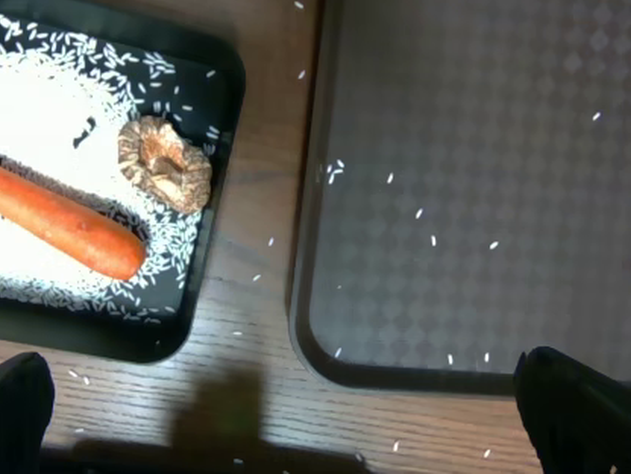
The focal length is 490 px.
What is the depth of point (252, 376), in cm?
31.9
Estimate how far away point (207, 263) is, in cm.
31.2
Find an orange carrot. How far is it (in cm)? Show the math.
Location: (81, 233)
Endpoints: (20, 226), (41, 187)
Size in the image = √((41 - 20)² + (226 - 187)²) = 44 px
Physical size ≈ 2.5 cm
Distance = focal length × physical size / size in the image = 490 × 2.5 / 44 = 27.8 cm
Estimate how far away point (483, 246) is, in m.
0.330
